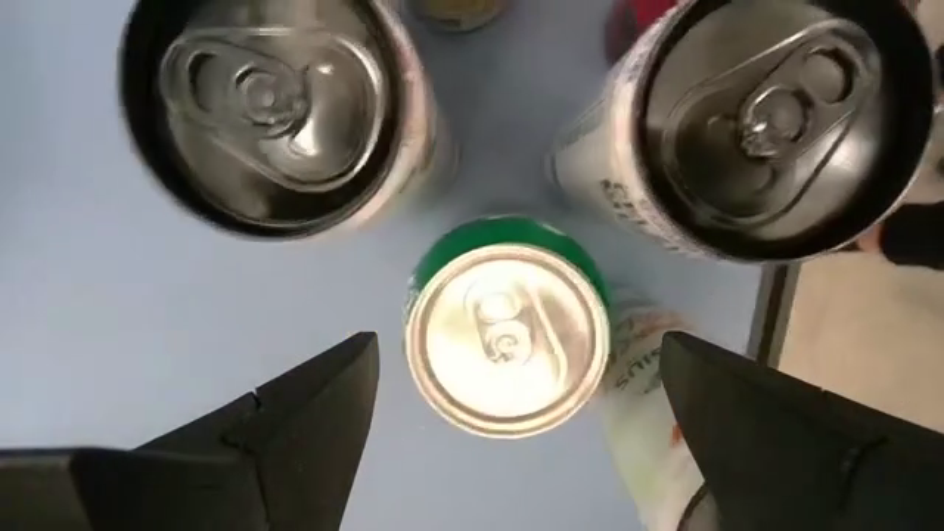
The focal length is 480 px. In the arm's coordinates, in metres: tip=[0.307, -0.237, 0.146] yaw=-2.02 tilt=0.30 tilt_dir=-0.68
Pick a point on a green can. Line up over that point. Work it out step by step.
Green can: pixel (506, 342)
Spot straight below the gripper: (512, 341)
Offset right in the image ≈ -0.001 m
Offset up in the image ≈ 0.000 m
Image right, in the arm's axes = (cos(yaw), sin(yaw)) = (cos(-2.02), sin(-2.02)) = (-0.434, -0.901)
Image up, in the arm's axes = (-sin(yaw), cos(yaw)) = (0.901, -0.434)
Move = offset right × image right + offset up × image up = -0.001 × (-0.434, -0.901) + 0.000 × (0.901, -0.434) = (0.000, 0.001) m
New position = tip + move = (0.307, -0.237) + (0.000, 0.001) = (0.307, -0.236) m
Length of the move = √(0.000² + 0.001²) = 0.001 m
Lined up before the move (within 0.02 m)? 0.001 < 0.02, so yes
